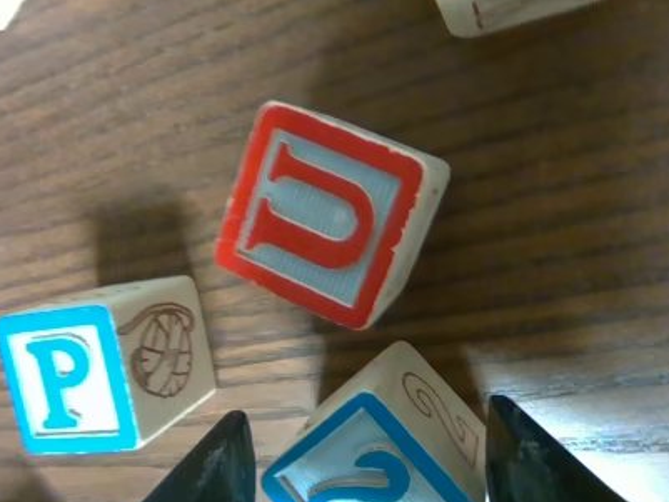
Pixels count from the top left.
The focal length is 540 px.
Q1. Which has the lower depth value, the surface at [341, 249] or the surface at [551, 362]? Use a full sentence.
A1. Between the surface at [341, 249] and the surface at [551, 362], the one more in the foreground is the surface at [341, 249].

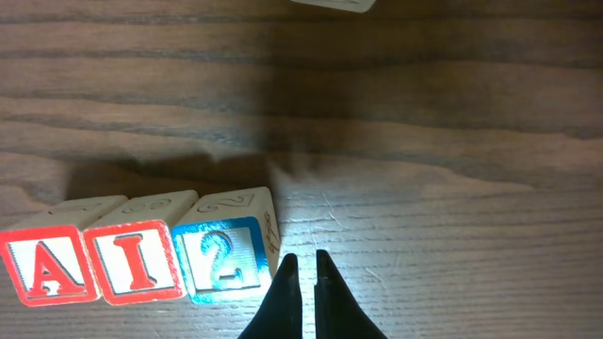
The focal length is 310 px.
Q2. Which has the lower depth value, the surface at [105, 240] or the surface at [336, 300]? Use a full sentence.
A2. Between the surface at [105, 240] and the surface at [336, 300], the one more in the foreground is the surface at [336, 300].

